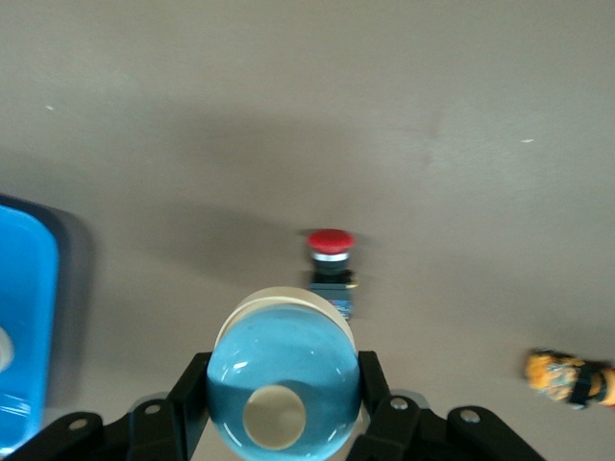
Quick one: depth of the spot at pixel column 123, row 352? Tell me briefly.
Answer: That's 375 millimeters.
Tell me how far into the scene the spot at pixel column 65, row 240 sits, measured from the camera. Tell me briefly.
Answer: Maybe 350 millimeters.
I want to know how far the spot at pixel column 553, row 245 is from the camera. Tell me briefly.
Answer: Around 316 millimeters.
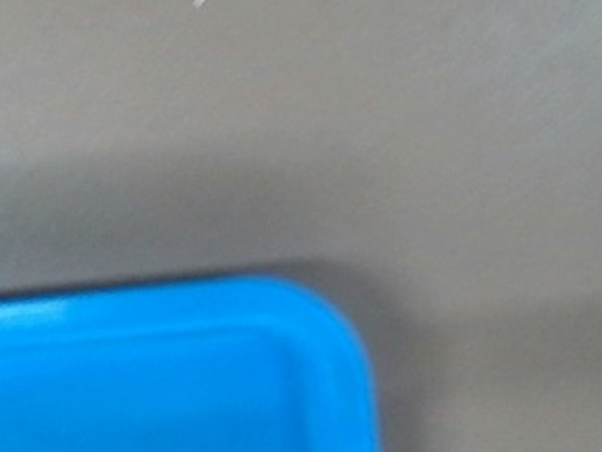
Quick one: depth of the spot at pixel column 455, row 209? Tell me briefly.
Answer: That's 269 millimeters.
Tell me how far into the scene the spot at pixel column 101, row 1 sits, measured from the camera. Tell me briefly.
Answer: Maybe 270 millimeters.
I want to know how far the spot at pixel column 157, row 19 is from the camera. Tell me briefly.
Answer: Around 269 millimeters.
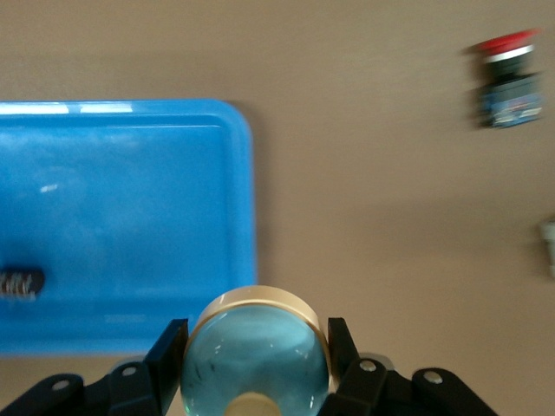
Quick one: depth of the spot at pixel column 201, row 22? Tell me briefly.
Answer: That's 302 millimeters.
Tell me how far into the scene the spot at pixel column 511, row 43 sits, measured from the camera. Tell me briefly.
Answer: Maybe 282 millimeters.
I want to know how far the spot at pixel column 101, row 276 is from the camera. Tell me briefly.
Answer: Around 369 millimeters.
